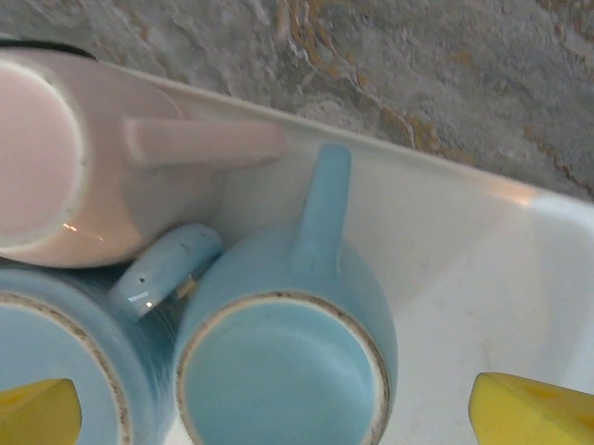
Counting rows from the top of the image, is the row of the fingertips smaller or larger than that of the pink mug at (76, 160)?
larger
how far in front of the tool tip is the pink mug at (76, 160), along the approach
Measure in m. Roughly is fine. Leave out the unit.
0.03
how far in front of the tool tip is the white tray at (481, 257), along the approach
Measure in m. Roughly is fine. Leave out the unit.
0.11
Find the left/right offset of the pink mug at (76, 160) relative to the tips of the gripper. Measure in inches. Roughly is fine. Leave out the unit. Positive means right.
-2
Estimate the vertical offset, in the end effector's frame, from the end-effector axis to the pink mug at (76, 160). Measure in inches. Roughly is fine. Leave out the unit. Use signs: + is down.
-2
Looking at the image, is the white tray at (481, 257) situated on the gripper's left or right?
right
